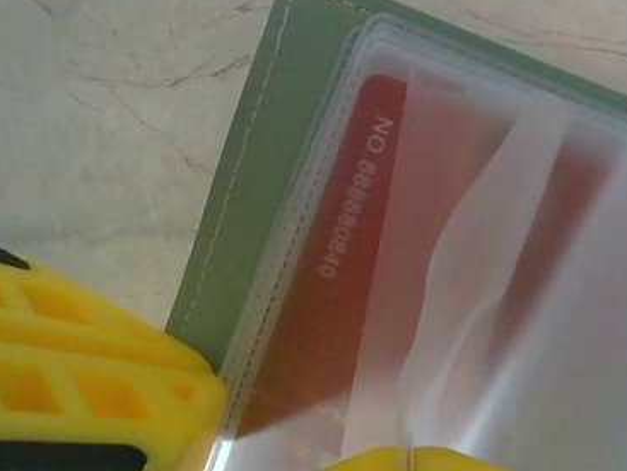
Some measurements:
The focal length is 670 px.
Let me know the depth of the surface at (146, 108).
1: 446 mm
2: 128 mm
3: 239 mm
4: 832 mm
2
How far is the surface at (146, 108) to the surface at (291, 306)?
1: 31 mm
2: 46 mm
2
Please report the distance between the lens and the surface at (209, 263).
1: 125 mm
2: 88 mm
1
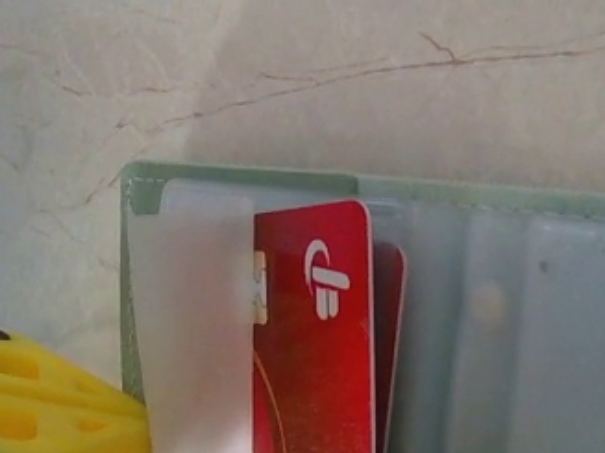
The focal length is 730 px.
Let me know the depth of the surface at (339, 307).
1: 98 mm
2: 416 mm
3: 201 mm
1
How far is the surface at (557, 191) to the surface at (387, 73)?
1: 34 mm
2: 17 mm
1
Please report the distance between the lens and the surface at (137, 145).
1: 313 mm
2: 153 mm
2
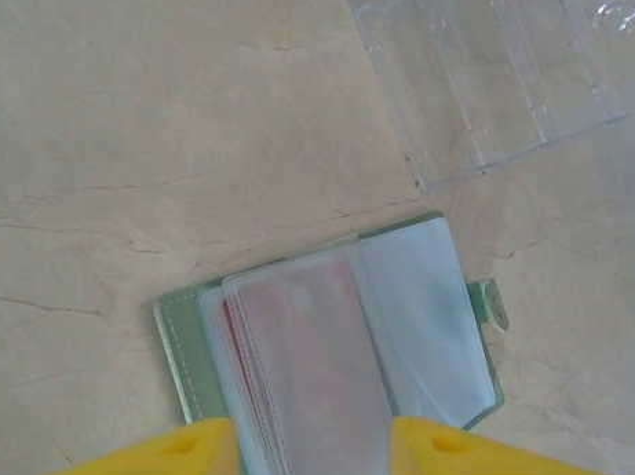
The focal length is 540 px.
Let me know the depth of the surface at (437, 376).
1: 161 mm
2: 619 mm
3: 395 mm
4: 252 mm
4
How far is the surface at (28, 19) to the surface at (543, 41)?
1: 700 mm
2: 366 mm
2
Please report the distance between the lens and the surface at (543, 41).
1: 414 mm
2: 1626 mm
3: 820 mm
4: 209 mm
1
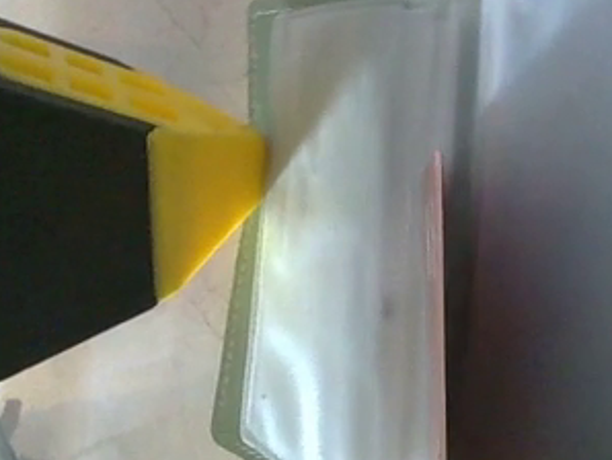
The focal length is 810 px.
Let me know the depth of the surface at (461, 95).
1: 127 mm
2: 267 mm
1
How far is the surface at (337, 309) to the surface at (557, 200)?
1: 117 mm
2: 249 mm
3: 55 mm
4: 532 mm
3
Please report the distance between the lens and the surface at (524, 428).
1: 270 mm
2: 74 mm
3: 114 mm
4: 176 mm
3
